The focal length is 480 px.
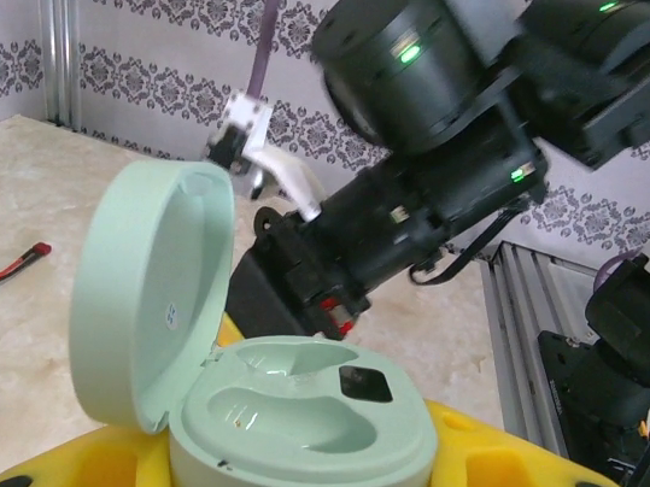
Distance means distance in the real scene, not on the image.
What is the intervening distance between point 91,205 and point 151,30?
30.7 centimetres

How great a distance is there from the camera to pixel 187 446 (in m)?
0.059

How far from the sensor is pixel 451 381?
1.444 ft

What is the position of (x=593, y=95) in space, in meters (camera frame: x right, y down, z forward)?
(0.105, -0.057, 0.191)

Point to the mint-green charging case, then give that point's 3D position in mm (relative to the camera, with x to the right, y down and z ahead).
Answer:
[305, 410], at (-3, 26, 73)

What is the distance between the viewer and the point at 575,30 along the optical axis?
0.190 meters

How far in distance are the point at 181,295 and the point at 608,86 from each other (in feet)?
0.594

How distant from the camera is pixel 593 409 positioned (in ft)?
1.392

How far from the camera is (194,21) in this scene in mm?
664

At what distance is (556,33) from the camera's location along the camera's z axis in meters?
0.196

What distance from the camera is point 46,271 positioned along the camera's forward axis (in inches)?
16.66

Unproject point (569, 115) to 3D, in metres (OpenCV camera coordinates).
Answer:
(0.101, -0.053, 0.202)

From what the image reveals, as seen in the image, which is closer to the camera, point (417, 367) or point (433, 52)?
point (433, 52)

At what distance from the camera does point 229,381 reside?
0.245 ft

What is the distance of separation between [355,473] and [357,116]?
0.560ft

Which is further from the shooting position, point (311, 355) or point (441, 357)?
point (441, 357)

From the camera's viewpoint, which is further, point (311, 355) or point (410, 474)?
point (311, 355)

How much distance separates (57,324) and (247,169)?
0.244 metres
